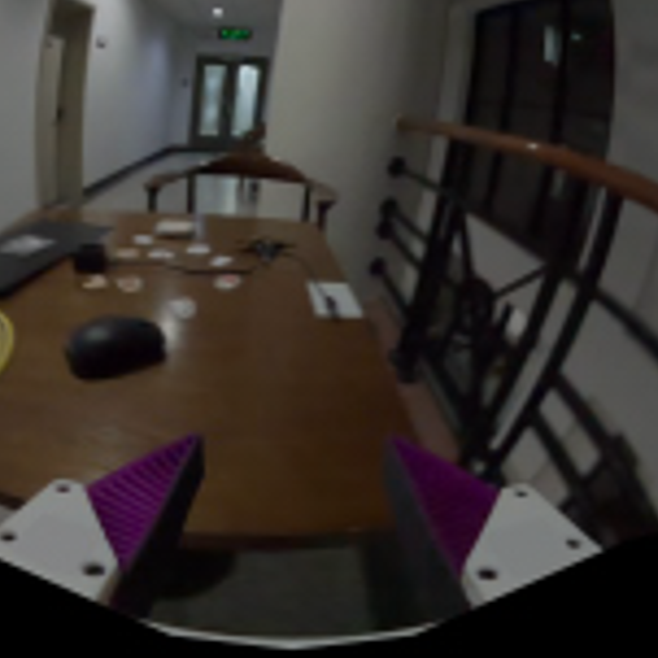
Which is closest to the camera between the wooden handrail at [590, 167] and the small black computer mouse at [115, 346]?
=> small black computer mouse
Which has the lower depth value, the long brown wooden table at [241, 407] or the white-walled corridor at [132, 76]?
=> long brown wooden table
Report the depth value at the spot at [228, 63]. I need it in feet.
=> 17.3
Is the spot at [359, 145] more remote from the camera than the spot at [159, 355]? Yes or no?
=> Yes.
how far away is the spot at [424, 302] from the camera in this shot
I need it in feet.
=> 4.4
